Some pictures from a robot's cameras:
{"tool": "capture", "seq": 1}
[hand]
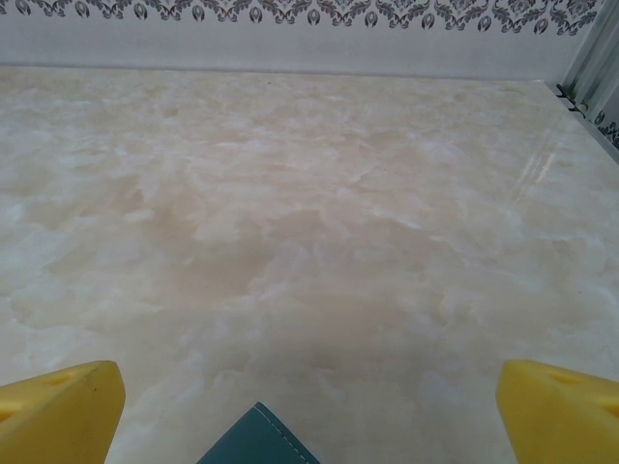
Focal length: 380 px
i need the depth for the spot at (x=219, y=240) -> The camera is 0.235 metres from the spot at (x=219, y=240).
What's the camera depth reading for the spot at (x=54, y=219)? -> Roughly 0.241 metres from the viewpoint.
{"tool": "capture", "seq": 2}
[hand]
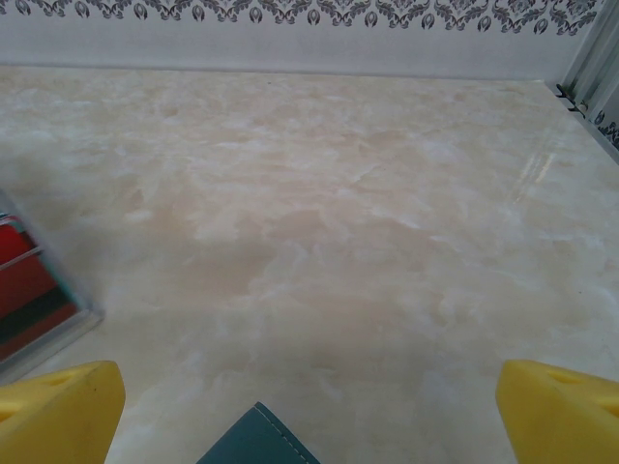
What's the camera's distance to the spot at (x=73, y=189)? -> I'd estimate 0.261 metres.
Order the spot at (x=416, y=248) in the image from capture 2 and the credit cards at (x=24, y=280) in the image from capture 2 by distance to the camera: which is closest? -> Looks like the credit cards at (x=24, y=280) in the image from capture 2.
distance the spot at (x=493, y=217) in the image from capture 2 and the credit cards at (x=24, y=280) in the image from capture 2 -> It comes to 0.272 metres.
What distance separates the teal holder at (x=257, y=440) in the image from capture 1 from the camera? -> The camera is 0.143 metres from the teal holder at (x=257, y=440) in the image from capture 1.
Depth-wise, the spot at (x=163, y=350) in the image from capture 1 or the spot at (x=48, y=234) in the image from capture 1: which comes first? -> That would be the spot at (x=163, y=350) in the image from capture 1.
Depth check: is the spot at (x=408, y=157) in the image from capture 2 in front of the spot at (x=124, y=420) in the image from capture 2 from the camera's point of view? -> No.
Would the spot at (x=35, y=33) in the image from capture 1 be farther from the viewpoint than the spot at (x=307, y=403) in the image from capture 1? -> Yes.
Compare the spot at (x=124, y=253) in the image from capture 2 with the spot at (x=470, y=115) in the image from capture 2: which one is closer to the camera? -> Should be the spot at (x=124, y=253) in the image from capture 2.
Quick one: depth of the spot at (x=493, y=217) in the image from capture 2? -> I'd say 0.256 metres.
